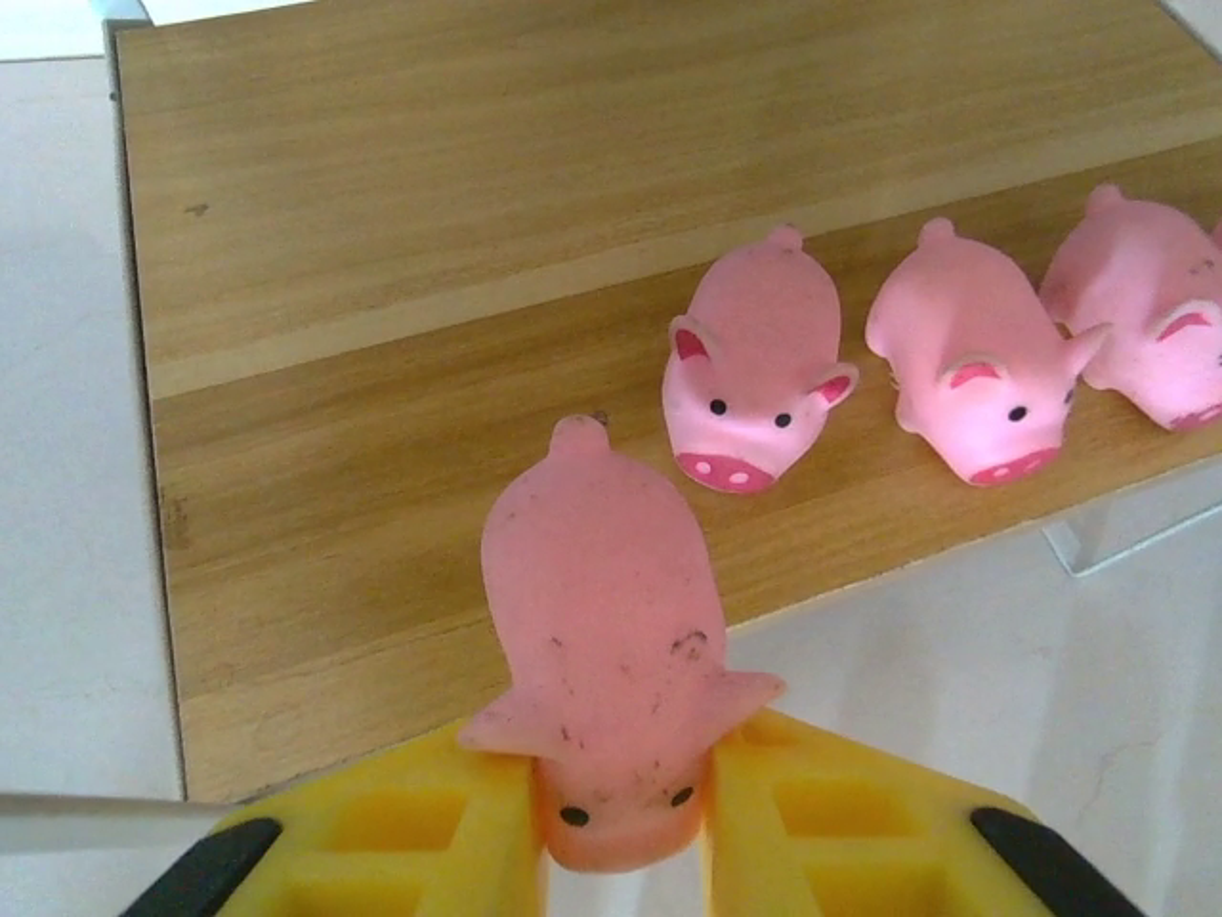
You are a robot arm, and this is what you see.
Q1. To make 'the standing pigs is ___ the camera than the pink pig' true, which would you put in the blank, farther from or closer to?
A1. farther from

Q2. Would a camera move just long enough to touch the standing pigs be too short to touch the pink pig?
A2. no

